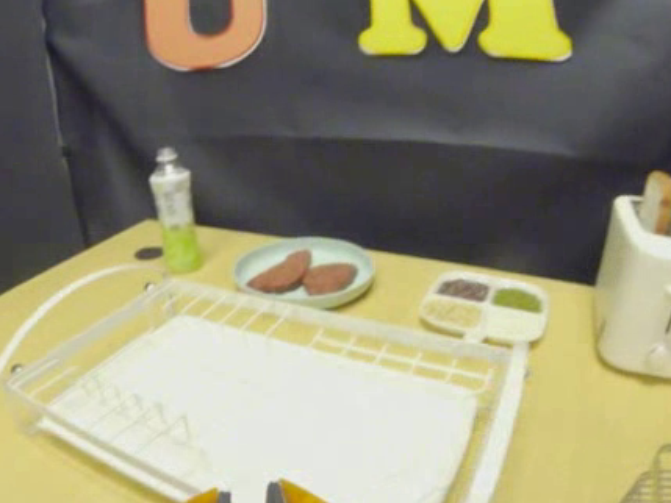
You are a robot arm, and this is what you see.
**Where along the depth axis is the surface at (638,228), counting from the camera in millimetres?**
About 495mm.

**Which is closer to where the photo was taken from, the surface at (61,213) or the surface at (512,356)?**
The surface at (512,356) is nearer the lens.

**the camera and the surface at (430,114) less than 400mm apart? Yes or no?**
No.

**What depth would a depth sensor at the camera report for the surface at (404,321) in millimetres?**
Its depth is about 616mm.

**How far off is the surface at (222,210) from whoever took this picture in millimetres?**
The depth is 957mm.

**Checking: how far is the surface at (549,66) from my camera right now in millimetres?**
Approximately 672mm.

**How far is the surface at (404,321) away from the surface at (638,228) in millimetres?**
Roughly 317mm.

